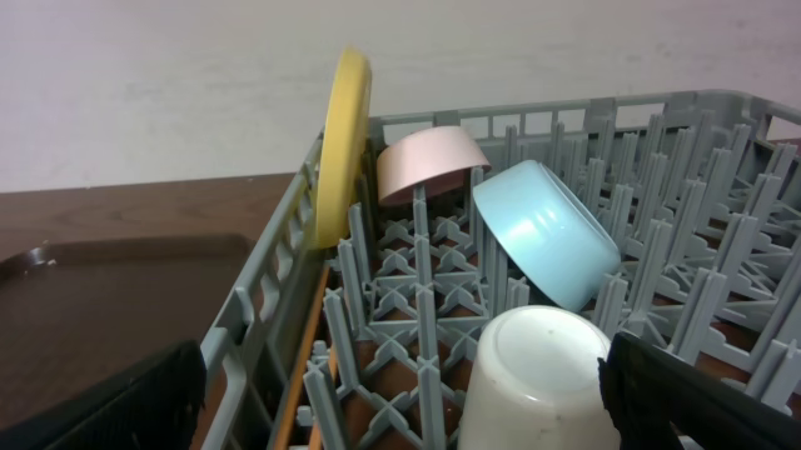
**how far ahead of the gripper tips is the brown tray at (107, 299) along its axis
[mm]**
256 millimeters or so.

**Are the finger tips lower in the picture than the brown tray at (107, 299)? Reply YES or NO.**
YES.

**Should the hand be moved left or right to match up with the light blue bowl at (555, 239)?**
Right, as far as I can tell.

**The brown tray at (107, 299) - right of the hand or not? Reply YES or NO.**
NO

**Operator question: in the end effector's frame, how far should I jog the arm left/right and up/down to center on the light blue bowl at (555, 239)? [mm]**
Go 100 millimeters to the right and 46 millimeters down.

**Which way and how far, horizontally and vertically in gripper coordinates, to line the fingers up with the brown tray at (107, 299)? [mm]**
To center the brown tray at (107, 299) on the tool axis, the gripper moves 287 millimeters to the left and 162 millimeters down.

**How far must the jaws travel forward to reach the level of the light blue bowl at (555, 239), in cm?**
Something like 16.0 centimeters.

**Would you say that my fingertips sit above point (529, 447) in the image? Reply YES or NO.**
YES.

